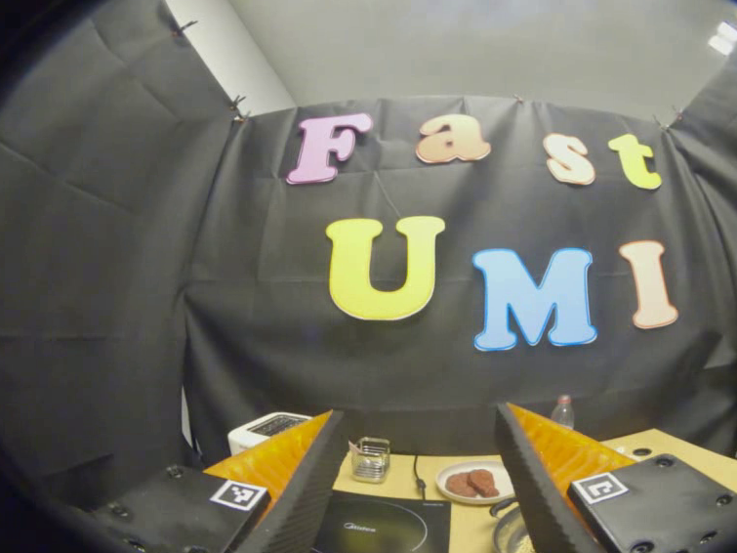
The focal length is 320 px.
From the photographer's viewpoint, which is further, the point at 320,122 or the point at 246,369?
the point at 320,122

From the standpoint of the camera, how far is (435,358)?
0.809m

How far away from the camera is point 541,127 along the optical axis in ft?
3.110

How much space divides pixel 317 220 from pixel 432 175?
0.411 meters

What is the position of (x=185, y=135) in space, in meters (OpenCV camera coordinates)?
(-0.739, -0.612, 0.946)

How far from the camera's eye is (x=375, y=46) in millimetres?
1854

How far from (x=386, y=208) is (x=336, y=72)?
2.198m

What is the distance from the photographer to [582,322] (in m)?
0.725

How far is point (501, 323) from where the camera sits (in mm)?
792

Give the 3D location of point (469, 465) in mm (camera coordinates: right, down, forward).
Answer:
(235, 548, 623)

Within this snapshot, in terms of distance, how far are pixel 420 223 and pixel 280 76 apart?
2.526 metres

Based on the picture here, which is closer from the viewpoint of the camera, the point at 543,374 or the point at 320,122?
the point at 543,374

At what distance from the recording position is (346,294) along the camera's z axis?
0.889 metres

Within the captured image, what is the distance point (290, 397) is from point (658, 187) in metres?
1.587

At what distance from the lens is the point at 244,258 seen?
3.219 feet

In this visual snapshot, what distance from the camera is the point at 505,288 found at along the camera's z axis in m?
0.810

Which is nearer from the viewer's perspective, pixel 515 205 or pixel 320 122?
pixel 515 205

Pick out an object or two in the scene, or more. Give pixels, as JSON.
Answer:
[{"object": "small wire basket", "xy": [370, 458]}, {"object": "black induction cooktop", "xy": [382, 549]}, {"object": "pot", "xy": [513, 544]}]
